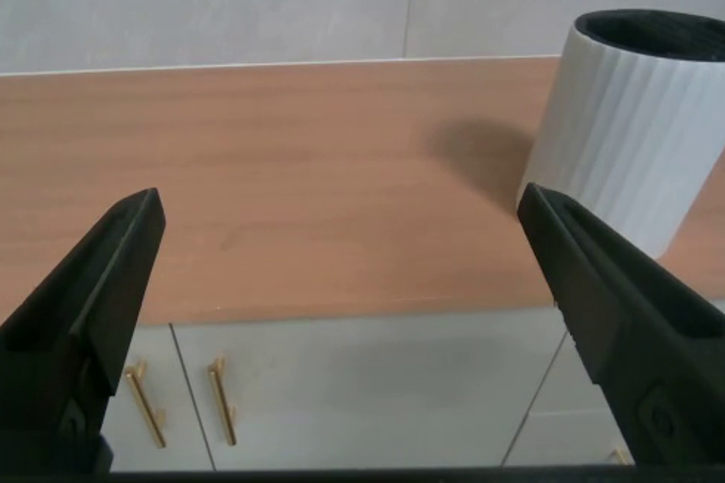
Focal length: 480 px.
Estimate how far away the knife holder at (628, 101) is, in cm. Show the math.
Real size: about 14.6 cm
Opposite edges: (559, 63), (721, 153)
Size in pixels = sqrt((721 - 559)^2 + (153 - 63)^2) = 185 px
Distance from the camera = focal length * real size / size in pixels = 480 * 14.6 / 185 = 37.9 cm
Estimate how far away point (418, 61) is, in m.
0.915
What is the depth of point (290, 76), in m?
0.865
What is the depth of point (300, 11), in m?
0.854
